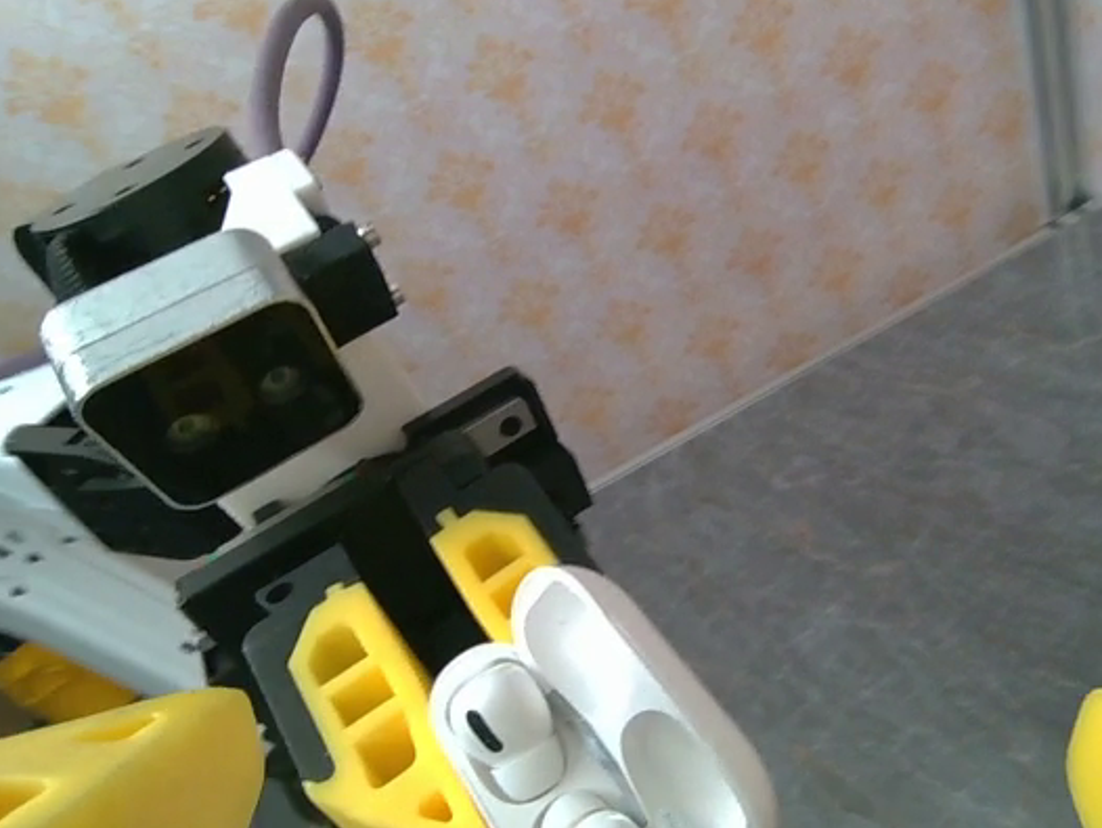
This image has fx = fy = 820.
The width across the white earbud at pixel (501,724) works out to 0.6 inches.
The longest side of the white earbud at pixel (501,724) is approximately 0.8 inches.
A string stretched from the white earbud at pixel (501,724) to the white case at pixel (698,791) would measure 1.3 inches.
